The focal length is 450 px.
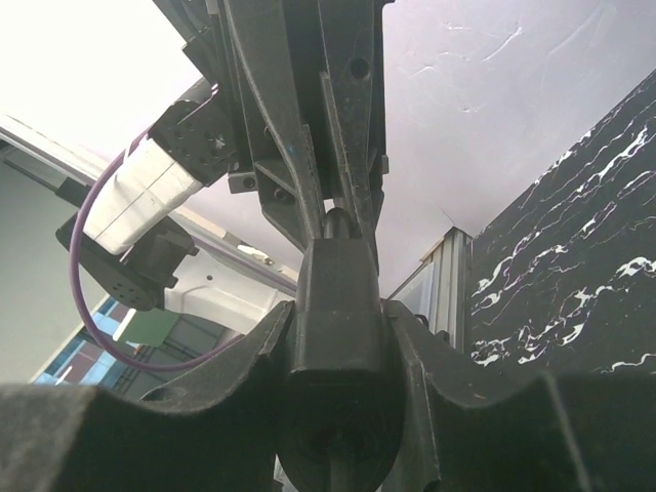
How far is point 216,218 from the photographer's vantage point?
861 mm

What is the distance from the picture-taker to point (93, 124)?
0.786 metres

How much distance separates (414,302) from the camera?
0.756m

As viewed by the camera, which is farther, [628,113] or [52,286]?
[52,286]

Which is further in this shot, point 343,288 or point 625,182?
point 625,182

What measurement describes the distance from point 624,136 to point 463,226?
309mm

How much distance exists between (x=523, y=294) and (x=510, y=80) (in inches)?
11.72

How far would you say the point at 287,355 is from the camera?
0.345ft

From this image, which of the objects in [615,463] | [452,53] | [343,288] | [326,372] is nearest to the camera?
[615,463]

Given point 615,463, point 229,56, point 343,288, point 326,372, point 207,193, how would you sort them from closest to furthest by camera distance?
point 615,463
point 326,372
point 343,288
point 229,56
point 207,193

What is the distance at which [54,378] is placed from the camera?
2.398 metres

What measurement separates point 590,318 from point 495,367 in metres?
0.118

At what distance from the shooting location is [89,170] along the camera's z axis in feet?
2.693

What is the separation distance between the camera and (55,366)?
243.2 cm

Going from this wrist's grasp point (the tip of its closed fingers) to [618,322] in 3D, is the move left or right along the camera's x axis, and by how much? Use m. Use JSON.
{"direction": "right", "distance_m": 0.230}

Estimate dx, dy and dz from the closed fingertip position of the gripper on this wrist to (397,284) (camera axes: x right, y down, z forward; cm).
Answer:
(13.2, 5.5, 72.1)

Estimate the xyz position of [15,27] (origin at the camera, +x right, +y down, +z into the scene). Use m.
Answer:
(-0.483, -0.339, 0.705)

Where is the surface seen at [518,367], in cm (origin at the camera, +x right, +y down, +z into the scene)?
(18.7, 12.0, 42.7)

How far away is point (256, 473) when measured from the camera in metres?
0.085

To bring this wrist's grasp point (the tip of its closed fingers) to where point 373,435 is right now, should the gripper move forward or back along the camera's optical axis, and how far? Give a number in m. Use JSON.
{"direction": "back", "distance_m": 0.055}

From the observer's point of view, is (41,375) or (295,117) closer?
(295,117)

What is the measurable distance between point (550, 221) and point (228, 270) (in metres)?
0.380

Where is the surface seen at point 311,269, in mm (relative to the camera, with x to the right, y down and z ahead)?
(-5, 6, 124)

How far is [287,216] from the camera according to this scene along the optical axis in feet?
0.654

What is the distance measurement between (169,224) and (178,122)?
0.230 metres

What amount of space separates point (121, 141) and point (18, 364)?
216.1 centimetres

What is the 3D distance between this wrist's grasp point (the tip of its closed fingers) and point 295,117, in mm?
72
